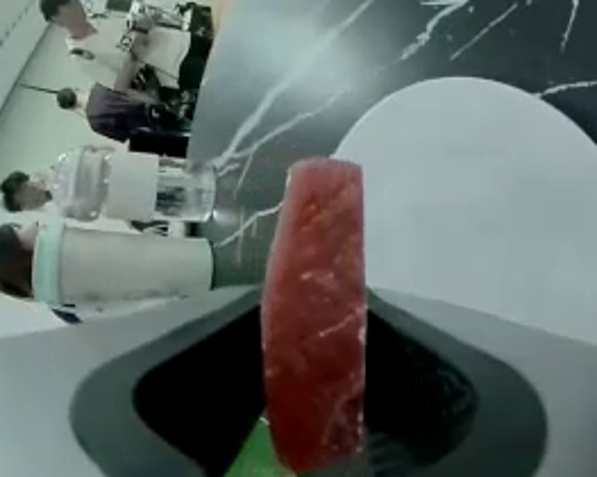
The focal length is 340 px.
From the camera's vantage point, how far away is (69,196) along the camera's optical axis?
339mm

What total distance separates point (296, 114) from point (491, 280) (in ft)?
0.591

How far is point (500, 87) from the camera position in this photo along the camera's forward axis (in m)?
0.098

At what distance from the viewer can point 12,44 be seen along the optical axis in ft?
10.918

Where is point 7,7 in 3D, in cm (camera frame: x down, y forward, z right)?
(-249.3, 292.7, -375.8)

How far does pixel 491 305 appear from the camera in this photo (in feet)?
0.376

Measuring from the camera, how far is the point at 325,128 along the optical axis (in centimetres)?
20.8

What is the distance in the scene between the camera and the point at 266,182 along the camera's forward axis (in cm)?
28.8

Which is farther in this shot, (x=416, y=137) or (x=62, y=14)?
(x=62, y=14)

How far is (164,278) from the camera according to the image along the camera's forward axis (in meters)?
0.394

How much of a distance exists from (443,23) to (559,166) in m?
0.083

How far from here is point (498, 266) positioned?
111 millimetres

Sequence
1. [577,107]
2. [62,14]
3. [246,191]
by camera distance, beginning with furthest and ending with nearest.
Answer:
1. [62,14]
2. [246,191]
3. [577,107]

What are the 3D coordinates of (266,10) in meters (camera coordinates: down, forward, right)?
(-0.227, 0.296, -0.036)

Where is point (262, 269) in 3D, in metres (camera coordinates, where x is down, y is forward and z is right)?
(0.026, 0.298, -0.030)

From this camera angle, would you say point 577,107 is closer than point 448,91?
Yes

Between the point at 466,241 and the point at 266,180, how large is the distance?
0.195 meters

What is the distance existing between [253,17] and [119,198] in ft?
0.833

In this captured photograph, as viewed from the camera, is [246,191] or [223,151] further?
[223,151]

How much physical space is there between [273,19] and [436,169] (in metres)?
0.249

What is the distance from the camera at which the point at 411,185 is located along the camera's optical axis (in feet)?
0.466

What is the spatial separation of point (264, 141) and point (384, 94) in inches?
6.08

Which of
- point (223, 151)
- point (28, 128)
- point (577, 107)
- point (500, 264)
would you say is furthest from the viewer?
point (28, 128)
